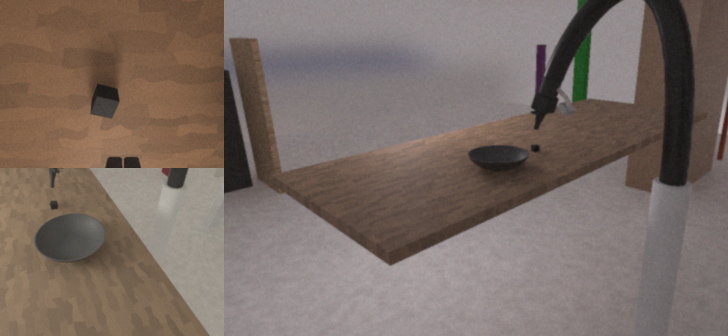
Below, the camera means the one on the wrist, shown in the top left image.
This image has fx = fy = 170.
which is nearer, pixel (x=39, y=144) or pixel (x=160, y=40) pixel (x=160, y=40)
Is pixel (x=173, y=112) or is the cube located at (x=105, y=101) the farther one from the camera? pixel (x=173, y=112)
Tell me whether pixel (x=141, y=1) is closer to the camera than pixel (x=164, y=93). Write 1 for yes and 0 for no. 1
Range to pixel (x=198, y=159)? Measure in cm. Digits only. 24.3
Judging from the image, how far is the cube located at (x=105, y=101) from pixel (x=173, y=112)? Measure in cm. Digits only. 8.7
